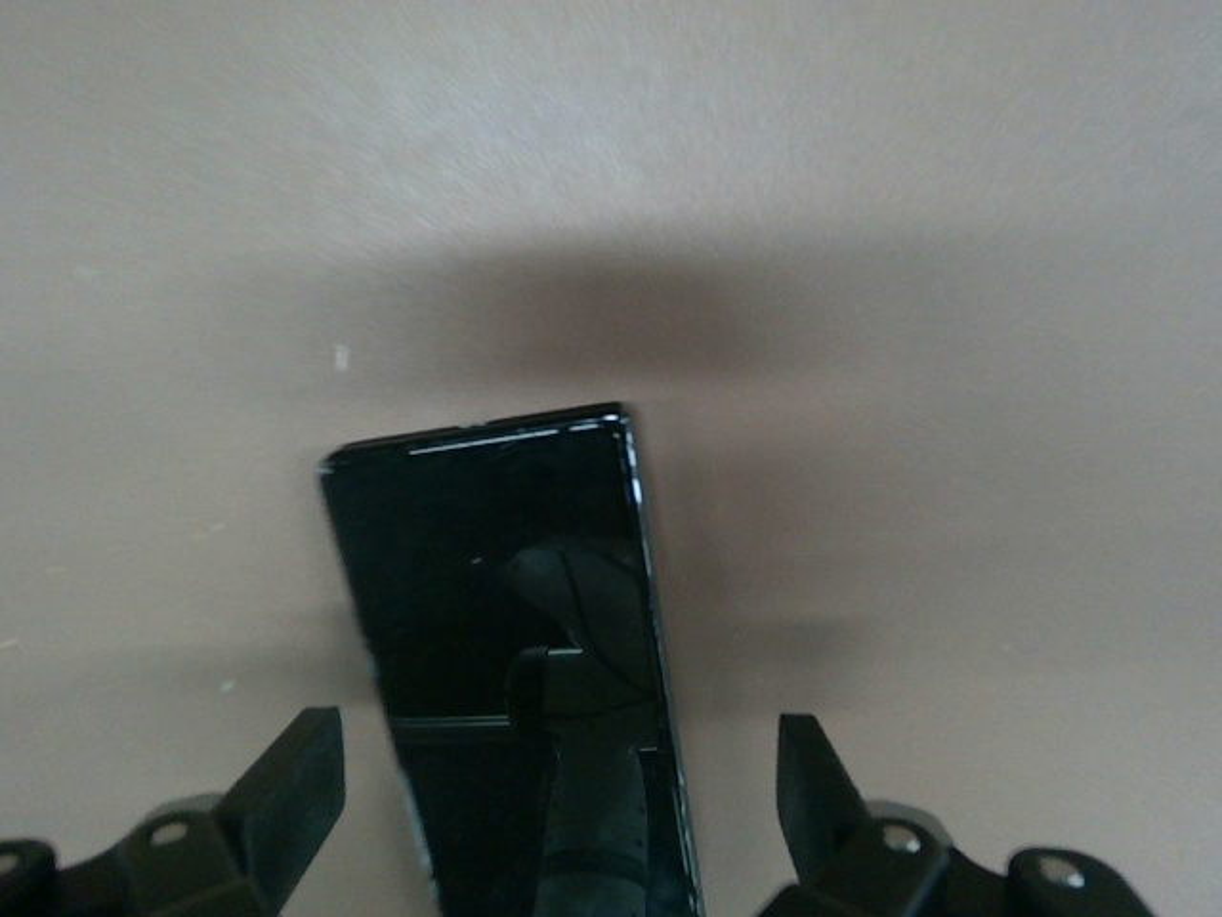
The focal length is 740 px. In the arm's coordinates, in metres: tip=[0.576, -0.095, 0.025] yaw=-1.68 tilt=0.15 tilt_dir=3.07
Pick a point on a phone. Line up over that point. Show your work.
Phone: at (493, 539)
Spot straight below the gripper: (570, 684)
Offset right in the image ≈ -0.016 m
Offset up in the image ≈ 0.038 m
Image right, in the arm's axes = (cos(yaw), sin(yaw)) = (cos(-1.68), sin(-1.68)) = (-0.109, -0.994)
Image up, in the arm's axes = (-sin(yaw), cos(yaw)) = (0.994, -0.109)
Move = offset right · image right + offset up · image up = -0.016 · (-0.109, -0.994) + 0.038 · (0.994, -0.109) = (0.040, 0.012) m
New position = tip + move = (0.576, -0.095) + (0.040, 0.012) = (0.616, -0.083) m
Length of the move = √(0.040² + 0.012²) = 0.042 m
Lined up to begin with (within 0.02 m)? 0.042 ≥ 0.02, so no
